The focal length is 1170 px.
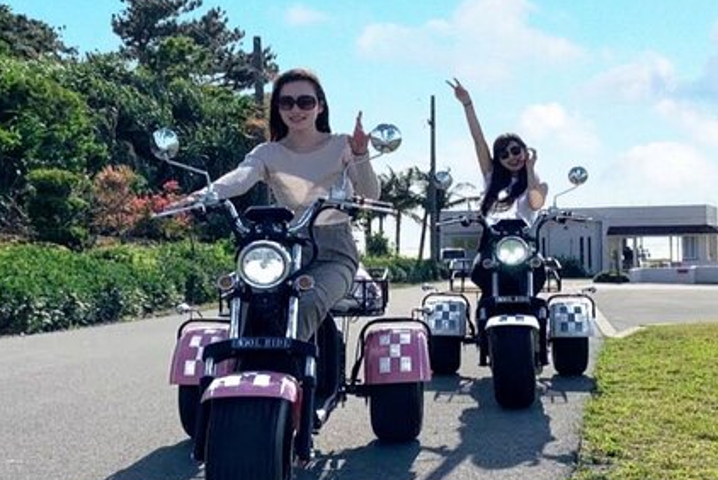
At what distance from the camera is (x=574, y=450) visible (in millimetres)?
5990

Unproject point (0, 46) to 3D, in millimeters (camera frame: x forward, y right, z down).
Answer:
(32892, -10189, -5493)

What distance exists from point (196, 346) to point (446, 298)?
3.40 meters

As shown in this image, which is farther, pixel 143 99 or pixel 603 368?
pixel 143 99

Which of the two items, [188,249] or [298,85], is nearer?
[298,85]

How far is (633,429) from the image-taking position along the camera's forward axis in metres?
6.45

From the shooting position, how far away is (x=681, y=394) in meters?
7.80

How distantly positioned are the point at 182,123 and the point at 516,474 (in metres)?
31.7

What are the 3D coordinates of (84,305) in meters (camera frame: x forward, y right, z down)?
(15.84, -3.75, 0.89)

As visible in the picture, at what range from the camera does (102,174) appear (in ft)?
83.8

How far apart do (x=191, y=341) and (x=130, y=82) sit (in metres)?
30.5

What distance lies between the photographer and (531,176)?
8311 millimetres

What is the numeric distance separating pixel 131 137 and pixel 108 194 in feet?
26.4

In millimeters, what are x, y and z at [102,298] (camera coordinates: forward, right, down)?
(16689, -3681, 844)

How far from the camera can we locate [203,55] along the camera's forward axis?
160ft

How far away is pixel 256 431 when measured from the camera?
4.25 meters

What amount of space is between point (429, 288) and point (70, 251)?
503 inches

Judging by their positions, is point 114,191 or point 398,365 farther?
point 114,191

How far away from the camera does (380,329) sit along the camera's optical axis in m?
6.02

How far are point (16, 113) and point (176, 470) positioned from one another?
67.3 ft

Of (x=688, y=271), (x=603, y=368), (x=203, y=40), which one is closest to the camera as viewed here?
(x=603, y=368)

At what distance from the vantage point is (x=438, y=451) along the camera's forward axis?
19.9ft

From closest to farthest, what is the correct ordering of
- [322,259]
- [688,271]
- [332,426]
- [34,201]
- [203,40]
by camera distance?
[322,259] < [332,426] < [34,201] < [688,271] < [203,40]
